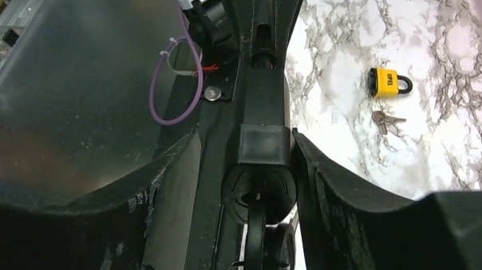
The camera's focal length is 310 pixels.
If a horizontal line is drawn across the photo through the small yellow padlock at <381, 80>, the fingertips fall below it.
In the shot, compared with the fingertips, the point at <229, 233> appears lower.
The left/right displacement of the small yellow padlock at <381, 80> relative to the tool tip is 8.2 inches right.
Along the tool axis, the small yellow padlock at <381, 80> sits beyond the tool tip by 10.5 inches.
